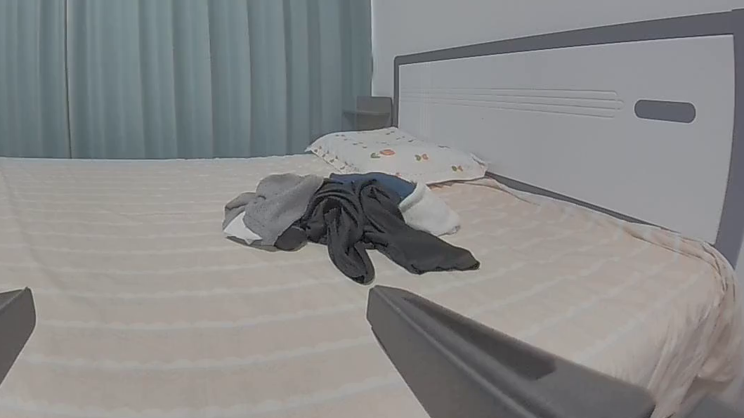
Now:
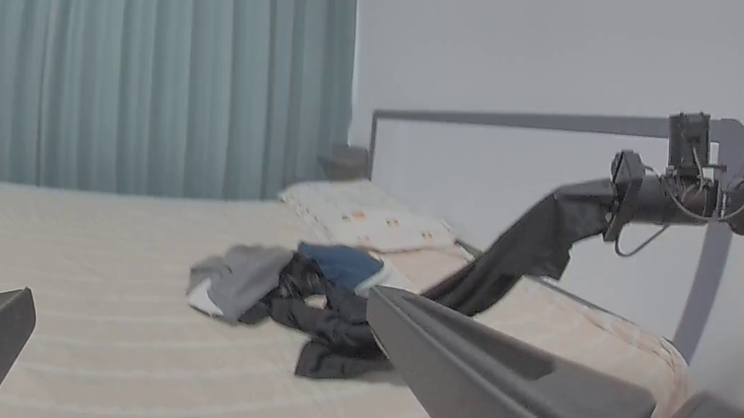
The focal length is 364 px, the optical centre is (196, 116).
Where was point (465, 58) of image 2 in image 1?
out of view
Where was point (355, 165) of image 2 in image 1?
[380, 114]
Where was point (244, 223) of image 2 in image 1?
[275, 171]
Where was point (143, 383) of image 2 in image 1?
[186, 301]
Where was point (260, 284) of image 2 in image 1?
[295, 209]
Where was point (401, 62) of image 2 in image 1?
[417, 4]
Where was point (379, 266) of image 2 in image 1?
[411, 188]
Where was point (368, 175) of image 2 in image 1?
[394, 122]
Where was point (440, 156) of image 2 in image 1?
[464, 90]
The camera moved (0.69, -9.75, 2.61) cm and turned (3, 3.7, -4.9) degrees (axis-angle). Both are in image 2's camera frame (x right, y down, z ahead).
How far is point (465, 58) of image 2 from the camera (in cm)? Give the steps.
Match in image 1: out of view, so can't triangulate
Depth by eye ≈ 107.7 cm
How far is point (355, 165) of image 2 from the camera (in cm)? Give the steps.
Match in image 1: (380, 114)
Lens distortion: too large to triangulate
Depth by eye ≈ 172.4 cm
